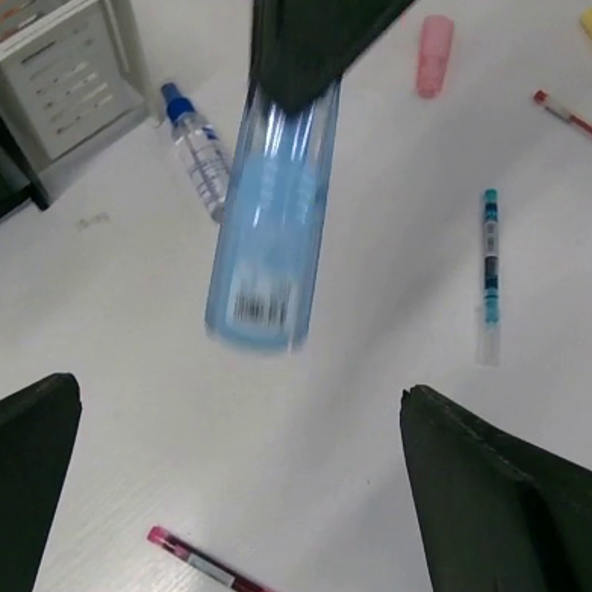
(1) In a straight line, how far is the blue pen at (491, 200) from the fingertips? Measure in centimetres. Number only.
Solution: 36.9
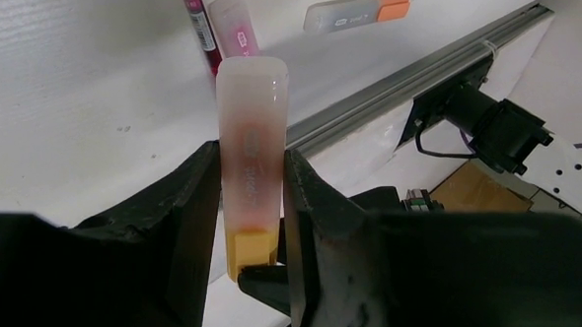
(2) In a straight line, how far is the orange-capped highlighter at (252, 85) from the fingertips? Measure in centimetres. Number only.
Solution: 3.4
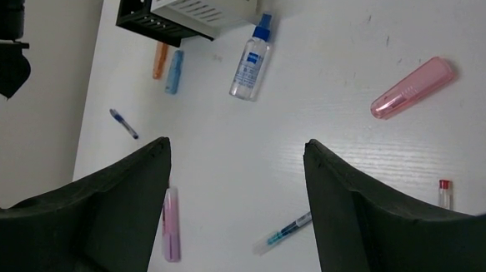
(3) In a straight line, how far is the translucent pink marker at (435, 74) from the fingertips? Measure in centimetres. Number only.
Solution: 24.9
